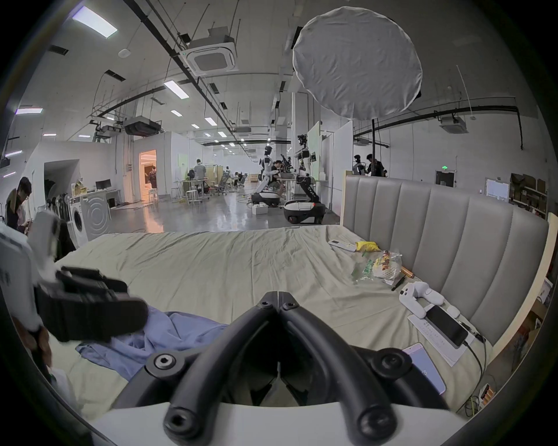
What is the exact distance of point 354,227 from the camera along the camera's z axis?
933 millimetres

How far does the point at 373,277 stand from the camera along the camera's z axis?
20.20 inches

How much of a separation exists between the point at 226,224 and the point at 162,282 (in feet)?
8.292

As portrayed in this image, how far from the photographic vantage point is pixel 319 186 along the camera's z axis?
3.968m

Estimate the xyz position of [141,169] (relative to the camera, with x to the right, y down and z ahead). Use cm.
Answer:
(-596.6, -232.6, 526.0)

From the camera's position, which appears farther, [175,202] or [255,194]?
[175,202]

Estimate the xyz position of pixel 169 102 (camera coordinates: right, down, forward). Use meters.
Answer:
(-4.620, -5.083, 4.688)

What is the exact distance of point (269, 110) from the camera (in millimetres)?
6468

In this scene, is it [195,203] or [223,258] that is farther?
[195,203]

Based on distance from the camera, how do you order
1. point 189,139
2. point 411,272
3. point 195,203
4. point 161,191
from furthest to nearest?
point 189,139 → point 161,191 → point 195,203 → point 411,272

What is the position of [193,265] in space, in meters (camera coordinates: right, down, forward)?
(-0.349, 0.172, 0.601)

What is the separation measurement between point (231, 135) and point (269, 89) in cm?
270.5

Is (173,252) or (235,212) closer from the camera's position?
(173,252)

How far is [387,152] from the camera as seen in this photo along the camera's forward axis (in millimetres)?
6271

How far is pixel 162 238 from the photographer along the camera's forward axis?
33.66 inches

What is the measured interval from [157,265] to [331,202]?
3.415 meters

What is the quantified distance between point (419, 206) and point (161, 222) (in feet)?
13.597

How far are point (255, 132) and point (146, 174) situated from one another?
536.0cm

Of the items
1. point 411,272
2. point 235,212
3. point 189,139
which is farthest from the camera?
point 189,139

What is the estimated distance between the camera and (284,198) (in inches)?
186.34

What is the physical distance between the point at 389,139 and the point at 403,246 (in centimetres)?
827.2

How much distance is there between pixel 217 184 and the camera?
20.395ft

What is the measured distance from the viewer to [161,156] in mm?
5383
